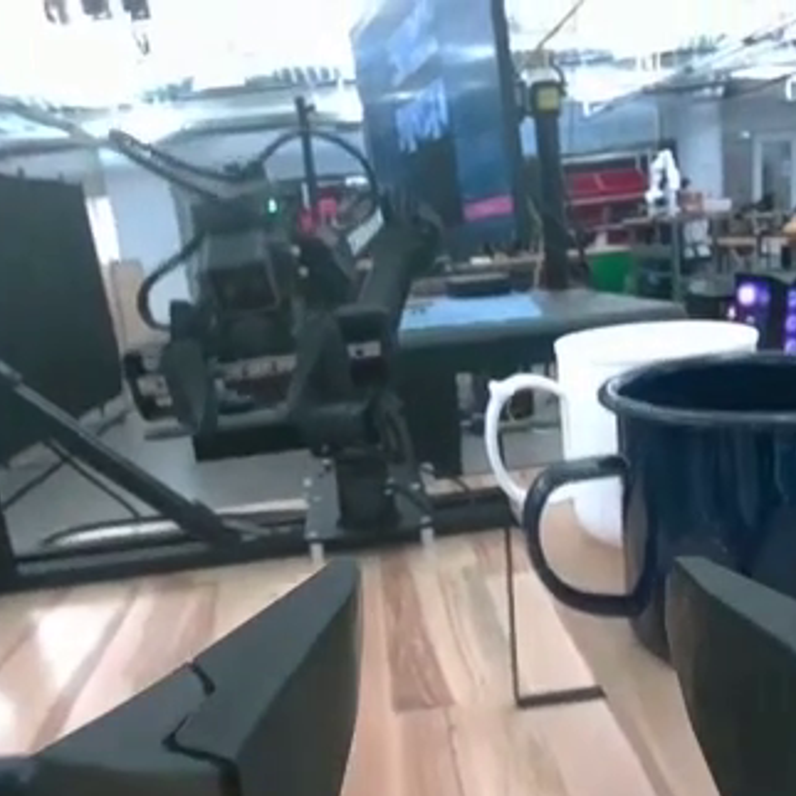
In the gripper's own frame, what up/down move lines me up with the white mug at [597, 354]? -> 0.03 meters down
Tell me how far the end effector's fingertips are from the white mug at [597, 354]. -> 0.25 meters
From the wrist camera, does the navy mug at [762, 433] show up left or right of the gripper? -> right
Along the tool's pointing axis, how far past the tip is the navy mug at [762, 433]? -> 0.11 meters
